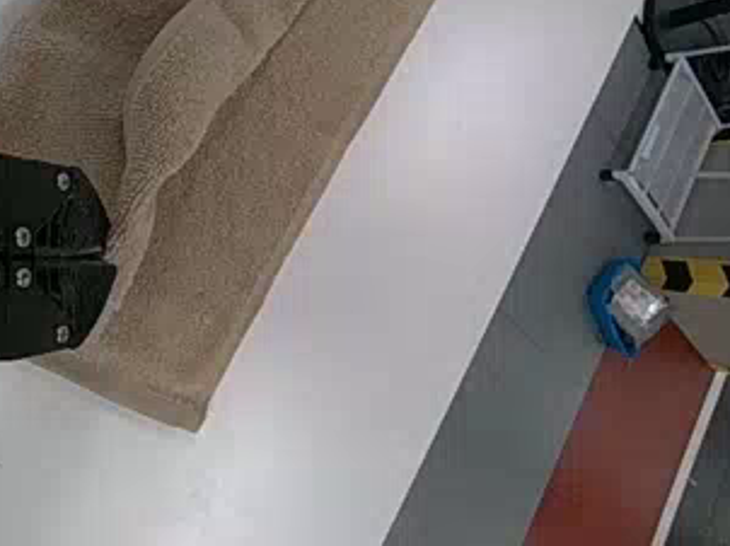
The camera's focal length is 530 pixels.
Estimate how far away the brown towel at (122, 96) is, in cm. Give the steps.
True size ≈ 17.9 cm
Opposite edges: (12, 35), (312, 202)
Size in pixels = √((312 − 12)² + (202 − 35)²) = 343 px
Distance from the camera = focal length × true size / size in pixels = 530 × 17.9 / 343 = 27.7 cm
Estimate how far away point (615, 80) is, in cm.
184.9
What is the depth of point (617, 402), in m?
1.993
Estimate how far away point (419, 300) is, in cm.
37.7
